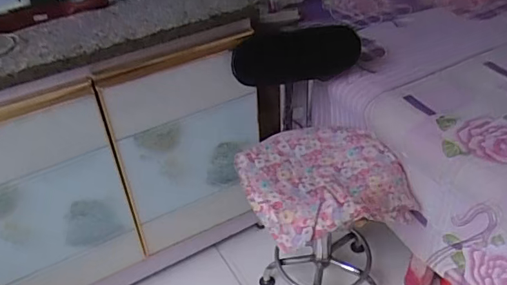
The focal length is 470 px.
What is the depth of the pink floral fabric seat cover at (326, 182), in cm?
115.0
